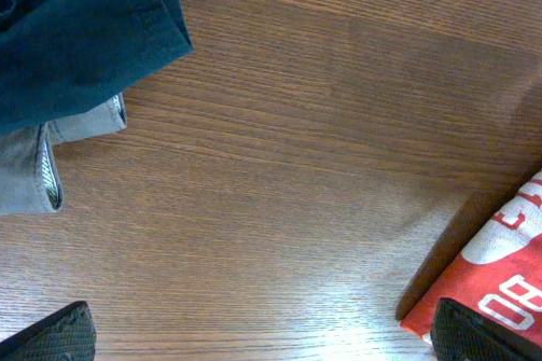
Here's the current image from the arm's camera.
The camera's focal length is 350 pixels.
1. What's the along-axis gap between the gripper tips and the fabric seen at (513,275) (m)? Round it.
0.14 m
2. Which direction, left or right, aligns the end effector with the fabric seen at (513,275)?
Right
